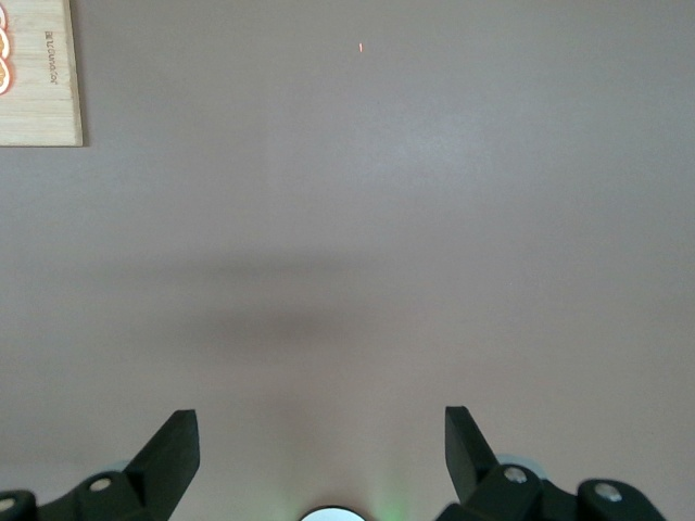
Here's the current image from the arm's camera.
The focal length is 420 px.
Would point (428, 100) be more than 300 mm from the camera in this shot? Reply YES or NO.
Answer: YES
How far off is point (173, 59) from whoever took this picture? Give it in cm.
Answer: 59.9 cm
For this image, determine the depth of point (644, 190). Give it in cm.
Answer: 61.6 cm
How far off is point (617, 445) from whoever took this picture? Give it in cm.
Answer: 68.8 cm
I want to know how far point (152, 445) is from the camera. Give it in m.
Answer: 0.123 m
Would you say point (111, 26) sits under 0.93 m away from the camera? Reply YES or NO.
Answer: YES
